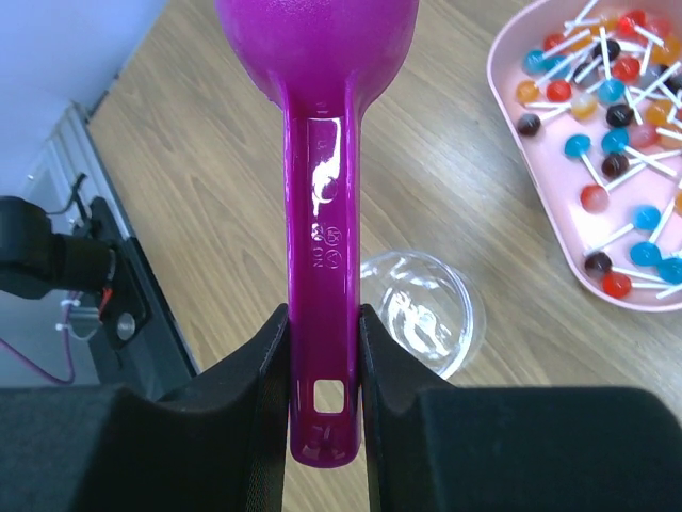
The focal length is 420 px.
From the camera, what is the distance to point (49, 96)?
0.592 meters

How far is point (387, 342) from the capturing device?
10.6cm

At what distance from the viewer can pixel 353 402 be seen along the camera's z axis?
0.123 meters

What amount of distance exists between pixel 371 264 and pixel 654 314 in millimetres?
182

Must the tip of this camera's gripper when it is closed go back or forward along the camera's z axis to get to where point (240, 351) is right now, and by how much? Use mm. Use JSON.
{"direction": "back", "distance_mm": 48}

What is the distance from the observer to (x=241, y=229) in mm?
403

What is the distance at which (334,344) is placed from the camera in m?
0.123

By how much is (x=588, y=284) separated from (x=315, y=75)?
0.578 ft

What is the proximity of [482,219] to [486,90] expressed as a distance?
0.095 metres

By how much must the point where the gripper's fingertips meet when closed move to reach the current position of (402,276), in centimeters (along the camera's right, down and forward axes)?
(4.9, -0.6, 16.2)

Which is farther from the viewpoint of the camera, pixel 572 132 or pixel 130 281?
pixel 130 281

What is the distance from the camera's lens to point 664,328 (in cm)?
22.8

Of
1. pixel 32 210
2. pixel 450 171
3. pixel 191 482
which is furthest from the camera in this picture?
pixel 32 210

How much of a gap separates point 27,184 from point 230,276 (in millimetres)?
497

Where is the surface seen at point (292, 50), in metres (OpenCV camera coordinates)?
(-0.013, -0.053, 0.106)

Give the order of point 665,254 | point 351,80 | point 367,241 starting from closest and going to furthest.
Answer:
point 351,80 < point 665,254 < point 367,241

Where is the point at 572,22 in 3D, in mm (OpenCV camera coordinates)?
(142, -146, 256)

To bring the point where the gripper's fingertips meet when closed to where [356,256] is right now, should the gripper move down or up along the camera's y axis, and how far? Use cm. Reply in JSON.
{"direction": "up", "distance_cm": 2.0}

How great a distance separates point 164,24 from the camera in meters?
0.529

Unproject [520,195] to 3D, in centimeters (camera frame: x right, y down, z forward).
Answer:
(11.7, -4.2, 27.7)

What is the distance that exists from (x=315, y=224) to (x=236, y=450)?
0.070 metres

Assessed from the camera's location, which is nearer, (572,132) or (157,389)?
(572,132)

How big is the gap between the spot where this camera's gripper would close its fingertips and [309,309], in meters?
0.027

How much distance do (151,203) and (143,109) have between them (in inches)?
5.23

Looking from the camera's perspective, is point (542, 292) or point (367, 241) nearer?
point (542, 292)

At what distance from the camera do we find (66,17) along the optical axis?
53.2 cm

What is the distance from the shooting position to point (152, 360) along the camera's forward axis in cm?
43.2
